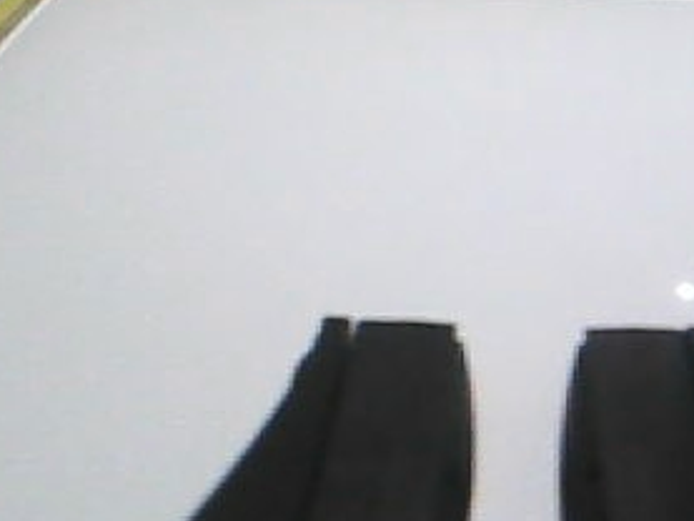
Out of the point at (x=617, y=241) and the point at (x=642, y=334), closest to the camera is the point at (x=642, y=334).
Behind the point at (x=387, y=507), at a greater camera distance, sits the point at (x=144, y=447), by 42.9 cm.
The point at (x=11, y=219) is at a depth of 65.3 cm.
The image puts the point at (x=512, y=189) at a depth of 65.8 cm.
The z-distance from the camera to the point at (x=269, y=194) is 66.5 cm.
